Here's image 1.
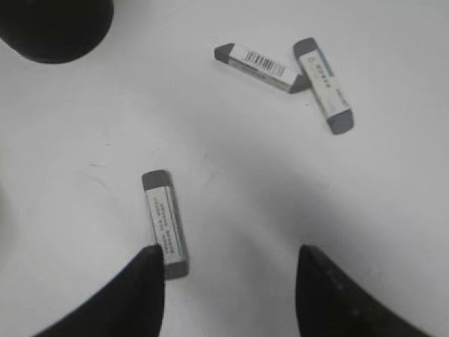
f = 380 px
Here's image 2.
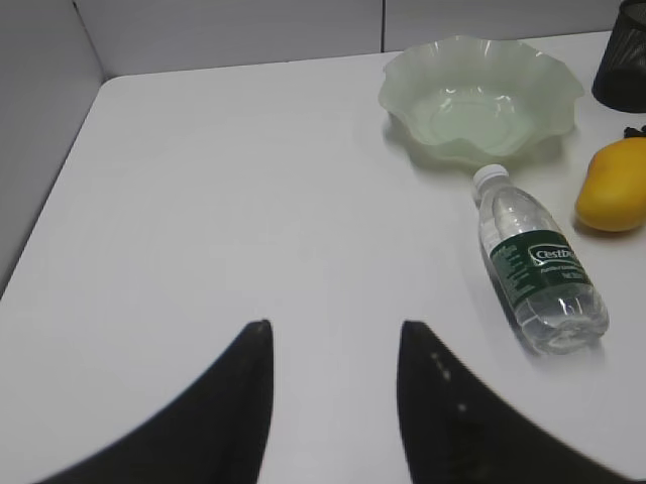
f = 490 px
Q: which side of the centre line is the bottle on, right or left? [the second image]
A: right
